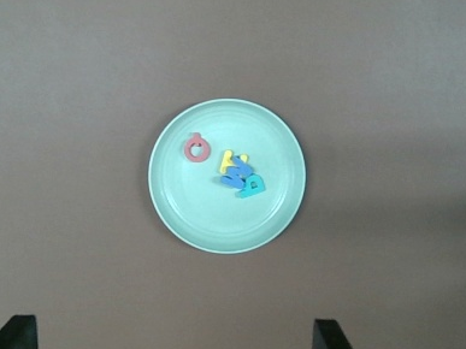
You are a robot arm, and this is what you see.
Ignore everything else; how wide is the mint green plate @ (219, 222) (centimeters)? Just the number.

19.9

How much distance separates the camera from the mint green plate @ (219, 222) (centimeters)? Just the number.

62.0

